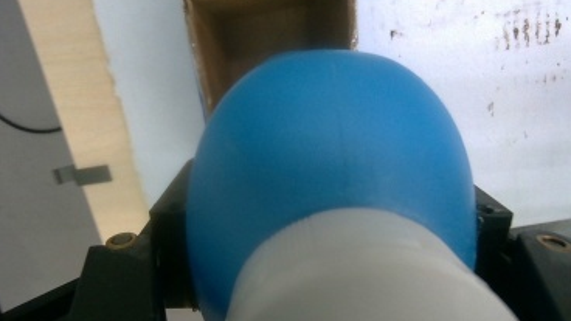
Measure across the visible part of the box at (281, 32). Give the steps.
True size ~ 9.9 cm
Endpoints: (192, 47), (355, 20)
Size in pixels = sqrt((355 - 192)**2 + (47 - 20)**2) = 165 px
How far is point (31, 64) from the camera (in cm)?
100.6
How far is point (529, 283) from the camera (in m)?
0.074
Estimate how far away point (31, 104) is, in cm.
104.3
